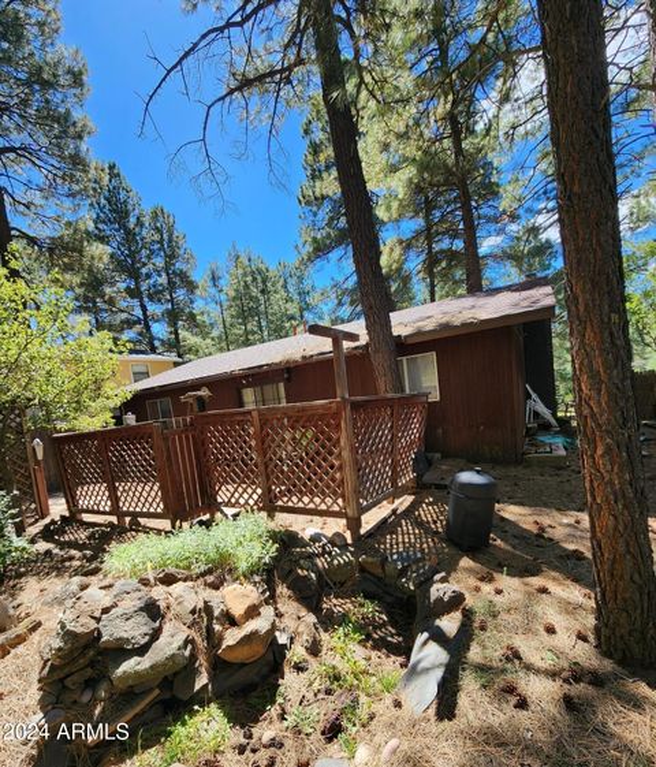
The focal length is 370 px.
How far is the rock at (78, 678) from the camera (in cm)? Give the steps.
Edges: (64, 686), (94, 672)
Actual size ≈ 20.0 cm
Size in pixels = √((94 - 64)² + (686 - 672)²) = 33 px
Distance from the camera = focal length · actual size / size in pixels = 370 · 20.0 / 33 = 224.2 cm
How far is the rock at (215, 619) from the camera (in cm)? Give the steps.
Edges: (207, 590), (217, 647)
Actual size ≈ 39.9 cm
Size in pixels = √((217 - 207)² + (647 - 590)²) = 58 px
Distance from the camera = focal length · actual size / size in pixels = 370 · 39.9 / 58 = 254.5 cm
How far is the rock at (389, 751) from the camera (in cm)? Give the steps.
Edges: (397, 738), (380, 763)
Actual size ≈ 14.7 cm
Size in pixels = √((397 - 380)² + (763 - 738)²) = 30 px
Distance from the camera = focal length · actual size / size in pixels = 370 · 14.7 / 30 = 181.3 cm
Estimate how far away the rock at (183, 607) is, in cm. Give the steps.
Edges: (188, 582), (188, 626)
Actual size ≈ 31.2 cm
Size in pixels = 626 - 582 = 44 px
Distance from the camera = focal length · actual size / size in pixels = 370 · 31.2 / 44 = 262.4 cm
